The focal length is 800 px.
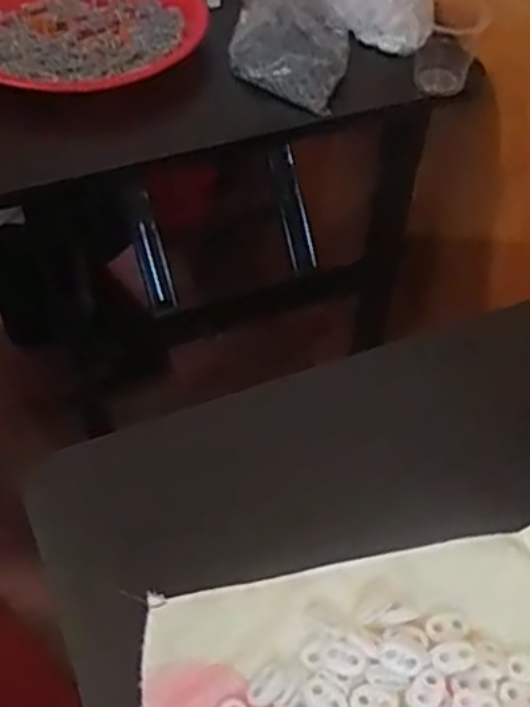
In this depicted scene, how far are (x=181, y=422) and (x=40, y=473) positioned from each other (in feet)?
0.812

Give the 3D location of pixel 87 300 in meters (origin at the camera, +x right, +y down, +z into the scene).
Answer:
(-0.257, -0.076, 1.178)

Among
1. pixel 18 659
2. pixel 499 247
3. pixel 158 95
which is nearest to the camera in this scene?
pixel 158 95

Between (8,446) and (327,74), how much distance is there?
0.853 meters

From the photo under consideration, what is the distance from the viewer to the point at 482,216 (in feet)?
2.896

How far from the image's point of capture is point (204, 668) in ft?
1.266

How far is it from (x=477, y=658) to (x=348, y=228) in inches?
23.96

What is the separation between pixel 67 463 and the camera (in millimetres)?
1334

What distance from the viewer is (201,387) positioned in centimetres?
131.2

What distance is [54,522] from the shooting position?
4.462 ft

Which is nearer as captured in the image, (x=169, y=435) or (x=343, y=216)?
(x=343, y=216)

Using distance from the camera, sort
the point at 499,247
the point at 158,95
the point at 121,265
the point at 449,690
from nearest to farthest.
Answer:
the point at 449,690 → the point at 158,95 → the point at 499,247 → the point at 121,265

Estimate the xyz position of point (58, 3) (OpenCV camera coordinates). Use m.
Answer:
(-0.213, -0.360, 0.855)

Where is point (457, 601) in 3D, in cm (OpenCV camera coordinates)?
(10.0, 12.9, 40.6)

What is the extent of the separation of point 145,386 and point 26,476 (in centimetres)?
25.4

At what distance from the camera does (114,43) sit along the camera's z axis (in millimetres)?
799

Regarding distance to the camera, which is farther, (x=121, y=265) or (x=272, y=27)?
(x=121, y=265)

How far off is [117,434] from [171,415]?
0.097 metres

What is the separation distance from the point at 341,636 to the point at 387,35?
61.5cm

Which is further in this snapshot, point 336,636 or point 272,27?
point 272,27

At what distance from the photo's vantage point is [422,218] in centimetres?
90.6

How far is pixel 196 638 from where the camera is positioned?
15.55 inches

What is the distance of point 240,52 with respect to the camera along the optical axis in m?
0.774
